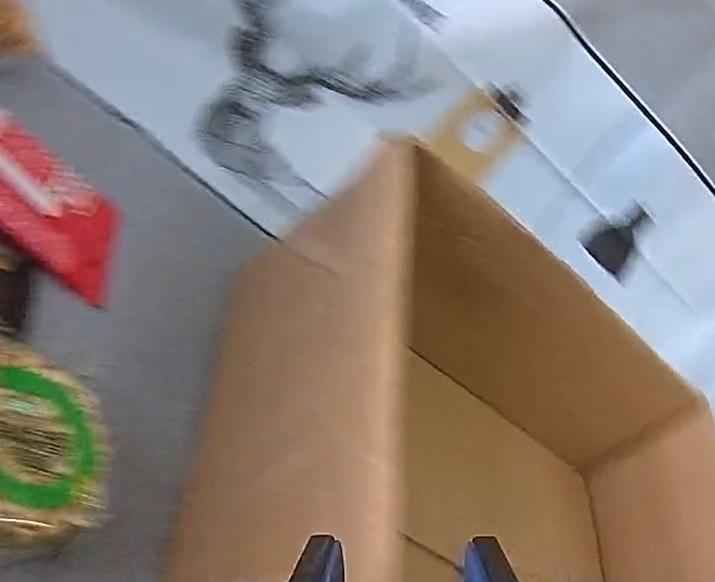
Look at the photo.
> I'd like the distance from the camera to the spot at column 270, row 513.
Close to 25.9 centimeters.
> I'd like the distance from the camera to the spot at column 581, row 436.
Close to 51.1 centimeters.
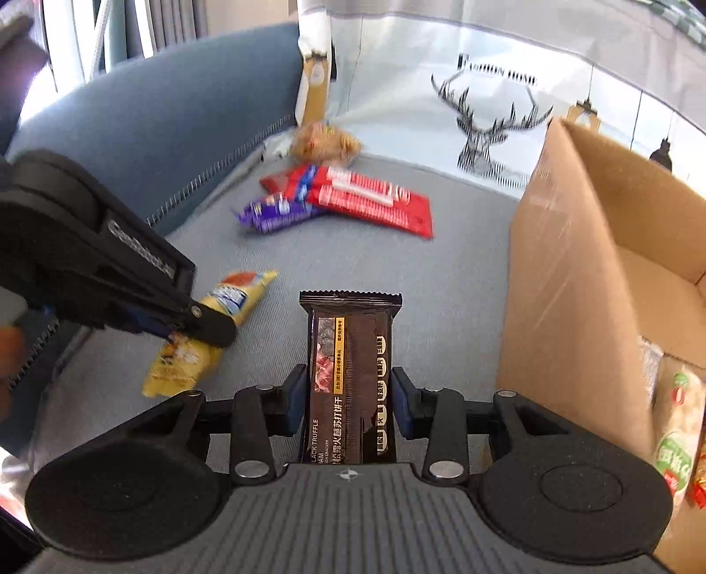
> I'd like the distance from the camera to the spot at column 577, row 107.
Close to 34.8 centimeters.
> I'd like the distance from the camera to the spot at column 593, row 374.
Close to 8.6 centimeters.
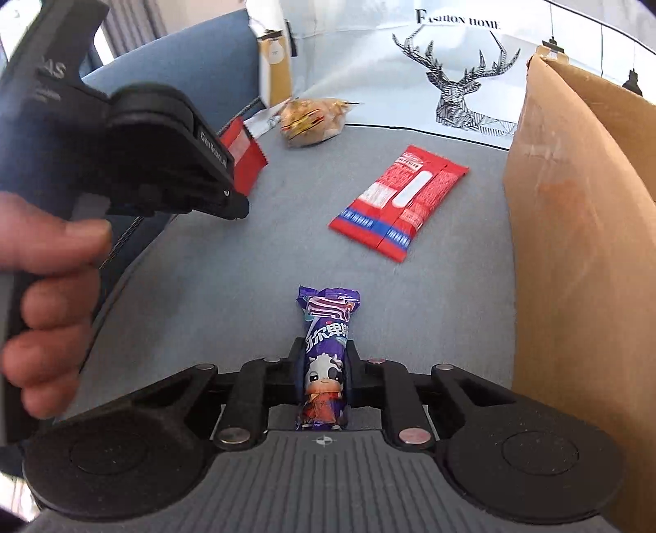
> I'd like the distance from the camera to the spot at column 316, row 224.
Close to 24.3 centimeters.
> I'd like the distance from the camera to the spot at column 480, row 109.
Close to 33.4 centimeters.
